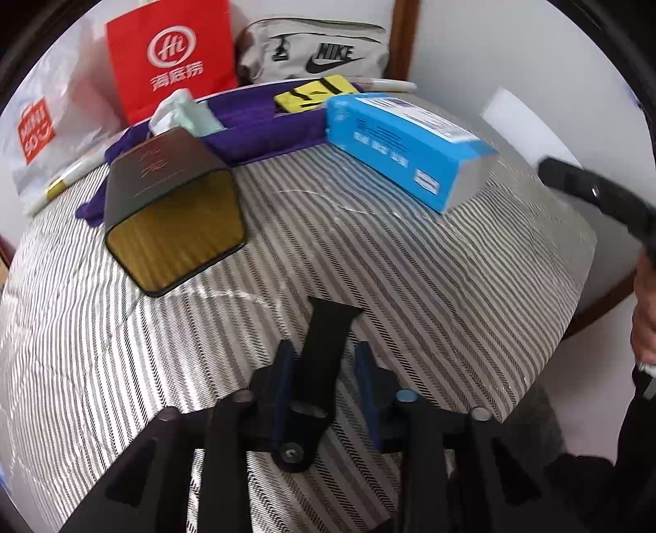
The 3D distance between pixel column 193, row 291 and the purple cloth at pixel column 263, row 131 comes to 16.7 centimetres.
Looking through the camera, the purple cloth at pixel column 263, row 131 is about 20.6 centimetres away.
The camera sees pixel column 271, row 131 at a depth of 21.0 centimetres.
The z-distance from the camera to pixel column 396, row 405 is 7.4 centimetres.
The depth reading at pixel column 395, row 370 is 12.2 centimetres.
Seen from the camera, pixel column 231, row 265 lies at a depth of 15.3 centimetres.
